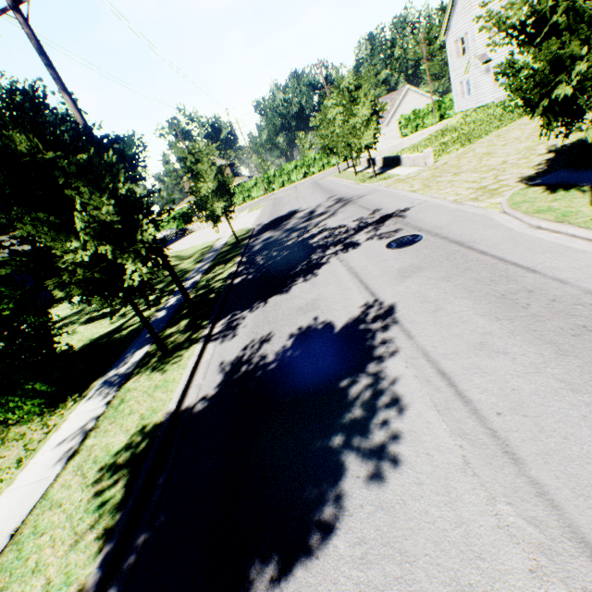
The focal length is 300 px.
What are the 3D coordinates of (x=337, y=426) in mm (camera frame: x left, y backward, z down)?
(-579, -4164, 1841)

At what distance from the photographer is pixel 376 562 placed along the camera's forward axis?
2707 mm

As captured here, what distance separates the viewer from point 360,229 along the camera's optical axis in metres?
12.2

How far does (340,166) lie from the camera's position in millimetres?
47438

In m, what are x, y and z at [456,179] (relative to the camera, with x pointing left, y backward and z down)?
(-7.17, -13.22, -5.18)

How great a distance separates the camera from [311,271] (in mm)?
10047

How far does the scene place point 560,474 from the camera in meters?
2.77

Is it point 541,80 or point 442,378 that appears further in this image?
point 541,80

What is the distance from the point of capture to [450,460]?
3.24 metres

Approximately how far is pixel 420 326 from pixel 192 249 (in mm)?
23446

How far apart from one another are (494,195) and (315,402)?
944 cm

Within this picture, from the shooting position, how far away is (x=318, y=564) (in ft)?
9.37

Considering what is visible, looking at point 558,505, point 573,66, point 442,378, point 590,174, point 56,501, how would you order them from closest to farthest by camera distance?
point 558,505 → point 442,378 → point 56,501 → point 573,66 → point 590,174

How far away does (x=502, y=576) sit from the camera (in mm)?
2346

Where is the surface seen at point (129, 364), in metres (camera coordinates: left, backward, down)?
(4.81, -8.57, 2.00)

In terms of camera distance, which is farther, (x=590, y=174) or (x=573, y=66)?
(x=590, y=174)

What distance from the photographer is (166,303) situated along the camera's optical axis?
1295 cm

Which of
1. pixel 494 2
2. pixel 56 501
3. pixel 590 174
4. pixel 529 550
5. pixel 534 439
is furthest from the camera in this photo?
pixel 494 2

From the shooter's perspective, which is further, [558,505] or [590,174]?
[590,174]

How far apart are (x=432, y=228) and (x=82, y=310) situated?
17.7 metres

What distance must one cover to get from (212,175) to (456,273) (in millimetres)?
13996

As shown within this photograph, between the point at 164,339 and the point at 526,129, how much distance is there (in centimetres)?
2006

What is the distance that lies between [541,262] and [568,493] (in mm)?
4598
